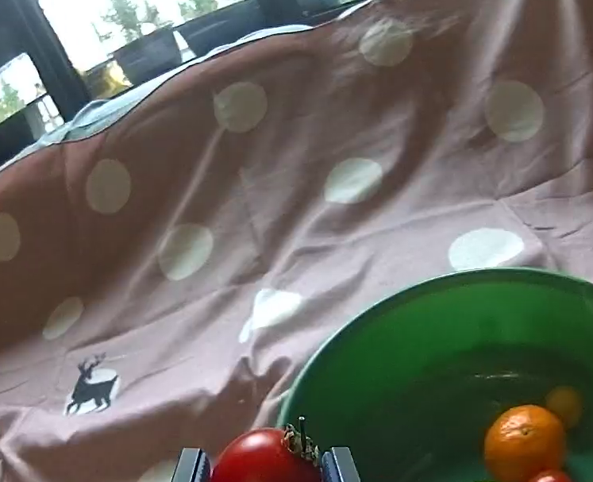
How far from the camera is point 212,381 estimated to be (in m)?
0.343

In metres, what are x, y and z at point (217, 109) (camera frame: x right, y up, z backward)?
(-0.095, 0.168, -0.595)

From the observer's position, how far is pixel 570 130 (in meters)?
0.445

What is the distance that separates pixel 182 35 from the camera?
4.062 ft

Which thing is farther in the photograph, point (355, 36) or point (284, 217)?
point (355, 36)

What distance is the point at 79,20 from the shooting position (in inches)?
45.34

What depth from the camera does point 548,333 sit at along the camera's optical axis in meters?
0.263

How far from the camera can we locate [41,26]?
1.029 m

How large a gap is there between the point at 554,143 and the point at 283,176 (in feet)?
0.981

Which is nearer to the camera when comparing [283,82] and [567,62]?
[567,62]

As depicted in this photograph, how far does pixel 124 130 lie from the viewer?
609 millimetres

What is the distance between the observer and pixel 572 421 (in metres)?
0.234

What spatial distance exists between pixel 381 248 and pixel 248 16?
0.961 m

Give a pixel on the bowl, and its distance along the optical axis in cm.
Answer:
[428, 348], 28.9 cm

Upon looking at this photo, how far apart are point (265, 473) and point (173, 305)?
0.414 m

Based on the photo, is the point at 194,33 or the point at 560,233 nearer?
the point at 560,233

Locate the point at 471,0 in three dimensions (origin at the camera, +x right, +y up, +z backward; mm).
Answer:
(215, 305, -527)

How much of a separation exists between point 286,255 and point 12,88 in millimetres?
1106
